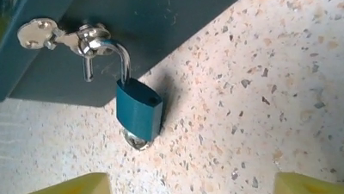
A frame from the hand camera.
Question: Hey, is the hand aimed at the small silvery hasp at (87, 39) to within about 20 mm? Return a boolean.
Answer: False

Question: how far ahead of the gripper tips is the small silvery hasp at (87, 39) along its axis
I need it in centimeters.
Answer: About 6.2 cm

